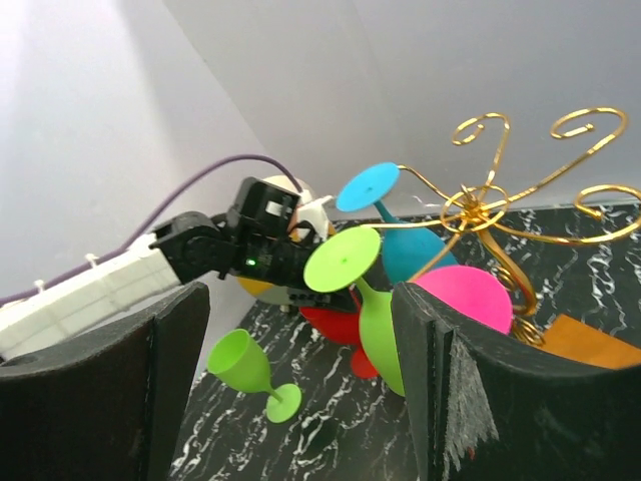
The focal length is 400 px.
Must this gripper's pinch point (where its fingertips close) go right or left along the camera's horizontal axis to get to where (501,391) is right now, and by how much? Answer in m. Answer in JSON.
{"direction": "right", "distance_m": 0.038}

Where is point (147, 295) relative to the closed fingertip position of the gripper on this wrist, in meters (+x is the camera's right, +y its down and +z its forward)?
(-0.182, 0.039, 0.280)

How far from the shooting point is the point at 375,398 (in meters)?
0.621

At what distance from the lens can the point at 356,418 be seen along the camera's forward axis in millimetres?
612

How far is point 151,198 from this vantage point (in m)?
0.857

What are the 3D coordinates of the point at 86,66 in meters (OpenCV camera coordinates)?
(-0.461, -0.348, 0.765)

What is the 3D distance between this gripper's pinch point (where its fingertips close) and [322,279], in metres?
0.187

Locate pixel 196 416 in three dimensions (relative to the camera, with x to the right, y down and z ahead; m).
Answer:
(-0.256, 0.353, 0.804)

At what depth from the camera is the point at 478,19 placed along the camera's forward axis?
60.6 centimetres

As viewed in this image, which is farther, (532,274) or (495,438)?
(532,274)

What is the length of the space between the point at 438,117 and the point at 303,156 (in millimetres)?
380

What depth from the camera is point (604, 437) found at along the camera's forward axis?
4.7 centimetres

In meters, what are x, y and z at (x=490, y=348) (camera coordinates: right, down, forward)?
(0.035, 0.022, 0.082)

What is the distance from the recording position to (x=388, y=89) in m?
0.773

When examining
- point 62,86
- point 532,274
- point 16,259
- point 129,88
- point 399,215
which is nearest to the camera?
point 532,274

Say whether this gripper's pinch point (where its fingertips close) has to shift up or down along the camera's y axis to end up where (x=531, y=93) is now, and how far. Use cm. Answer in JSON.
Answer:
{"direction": "up", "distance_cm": 26.3}

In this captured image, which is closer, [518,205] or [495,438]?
[495,438]

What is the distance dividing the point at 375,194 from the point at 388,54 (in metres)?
0.451

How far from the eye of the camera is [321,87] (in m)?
0.848

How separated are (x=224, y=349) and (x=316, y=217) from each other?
28.8 centimetres

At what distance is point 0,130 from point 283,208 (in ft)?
1.875

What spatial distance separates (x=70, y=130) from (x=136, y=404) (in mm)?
831

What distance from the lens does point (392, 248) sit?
438mm

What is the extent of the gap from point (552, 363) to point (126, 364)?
8.3 cm

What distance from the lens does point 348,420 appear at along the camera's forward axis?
616 millimetres

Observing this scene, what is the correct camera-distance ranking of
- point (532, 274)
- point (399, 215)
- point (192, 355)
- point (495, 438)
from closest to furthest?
point (495, 438)
point (192, 355)
point (532, 274)
point (399, 215)
